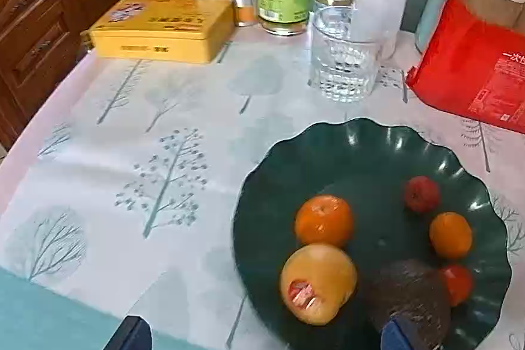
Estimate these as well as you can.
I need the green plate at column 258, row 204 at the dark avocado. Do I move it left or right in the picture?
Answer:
right
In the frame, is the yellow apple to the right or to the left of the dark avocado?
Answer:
left
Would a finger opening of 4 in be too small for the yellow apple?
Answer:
nope
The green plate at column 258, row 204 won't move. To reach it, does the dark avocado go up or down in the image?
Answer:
up
